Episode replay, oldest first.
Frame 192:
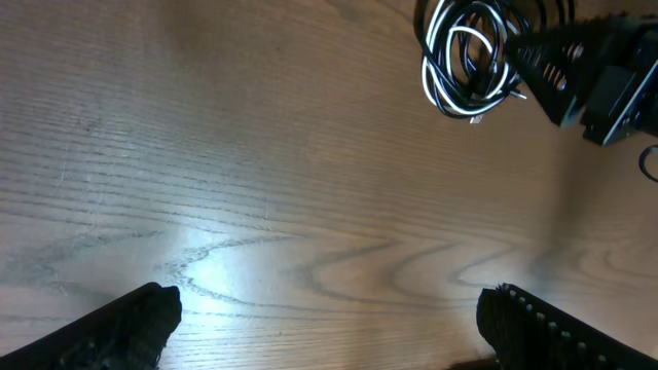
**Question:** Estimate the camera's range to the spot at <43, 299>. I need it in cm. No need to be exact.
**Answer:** 24 centimetres

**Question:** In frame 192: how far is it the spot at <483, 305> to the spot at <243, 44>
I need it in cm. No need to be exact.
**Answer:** 21 centimetres

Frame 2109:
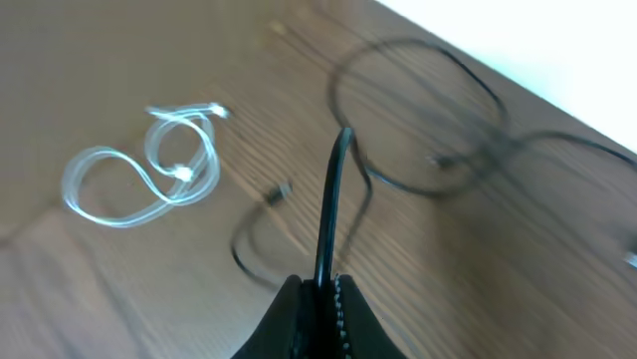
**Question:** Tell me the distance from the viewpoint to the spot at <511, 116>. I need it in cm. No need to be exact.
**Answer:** 41 centimetres

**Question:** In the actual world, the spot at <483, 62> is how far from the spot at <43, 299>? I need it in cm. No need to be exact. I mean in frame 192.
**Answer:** 39 centimetres

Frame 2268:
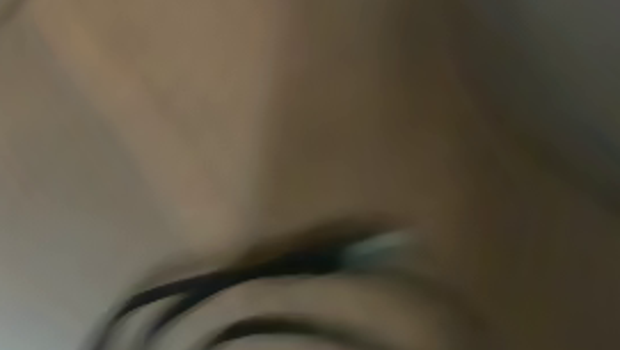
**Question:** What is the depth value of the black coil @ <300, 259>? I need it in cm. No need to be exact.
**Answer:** 27 centimetres

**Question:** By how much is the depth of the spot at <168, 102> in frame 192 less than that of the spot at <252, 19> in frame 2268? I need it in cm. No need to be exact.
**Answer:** 6 centimetres

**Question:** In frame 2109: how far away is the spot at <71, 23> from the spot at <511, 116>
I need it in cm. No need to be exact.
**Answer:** 51 centimetres

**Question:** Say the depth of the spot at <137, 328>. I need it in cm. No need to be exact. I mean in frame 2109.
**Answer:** 35 centimetres

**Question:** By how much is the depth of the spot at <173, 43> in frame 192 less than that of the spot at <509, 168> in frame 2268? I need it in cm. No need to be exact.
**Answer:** 9 centimetres

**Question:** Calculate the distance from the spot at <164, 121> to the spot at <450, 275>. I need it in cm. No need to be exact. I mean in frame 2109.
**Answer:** 42 centimetres

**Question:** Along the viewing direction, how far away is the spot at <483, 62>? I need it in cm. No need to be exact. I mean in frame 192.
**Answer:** 29 centimetres

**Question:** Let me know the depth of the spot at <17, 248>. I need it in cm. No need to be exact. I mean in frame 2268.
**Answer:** 25 centimetres

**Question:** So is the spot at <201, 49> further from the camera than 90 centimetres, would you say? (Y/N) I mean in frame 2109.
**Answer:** N

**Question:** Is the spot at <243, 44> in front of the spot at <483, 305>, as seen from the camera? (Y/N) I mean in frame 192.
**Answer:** N

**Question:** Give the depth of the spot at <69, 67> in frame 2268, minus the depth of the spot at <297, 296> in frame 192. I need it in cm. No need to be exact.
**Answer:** -6 centimetres

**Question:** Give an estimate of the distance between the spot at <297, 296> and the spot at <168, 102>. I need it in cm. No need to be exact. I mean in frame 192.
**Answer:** 20 centimetres

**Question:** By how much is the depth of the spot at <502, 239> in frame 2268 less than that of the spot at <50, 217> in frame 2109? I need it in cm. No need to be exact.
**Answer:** 12 centimetres

